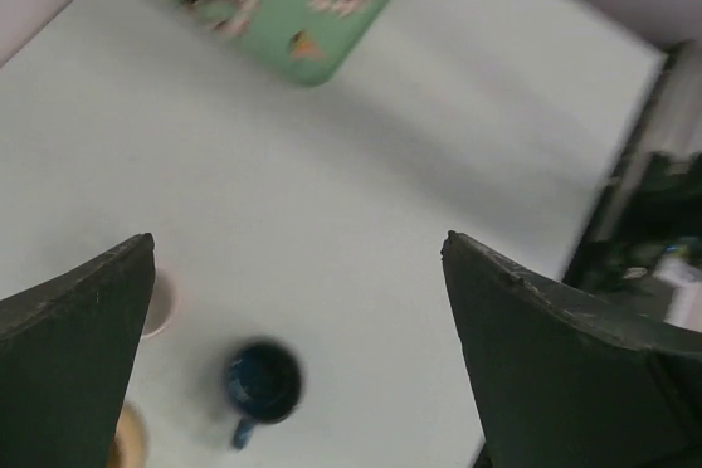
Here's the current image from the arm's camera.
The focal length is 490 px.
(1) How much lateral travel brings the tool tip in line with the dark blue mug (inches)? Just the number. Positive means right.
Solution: -1.5
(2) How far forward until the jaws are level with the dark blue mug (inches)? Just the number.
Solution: 3.8
